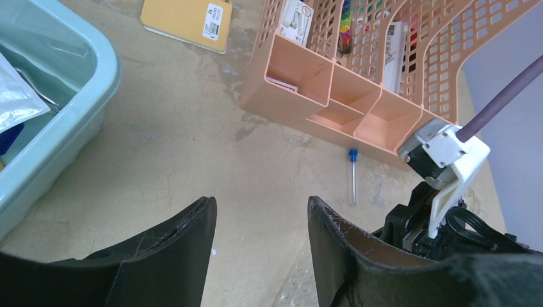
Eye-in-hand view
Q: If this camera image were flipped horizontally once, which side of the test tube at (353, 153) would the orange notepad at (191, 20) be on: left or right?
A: right
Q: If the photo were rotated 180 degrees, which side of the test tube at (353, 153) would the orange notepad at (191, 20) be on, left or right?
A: right
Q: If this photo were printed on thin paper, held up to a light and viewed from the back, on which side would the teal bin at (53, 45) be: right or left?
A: right
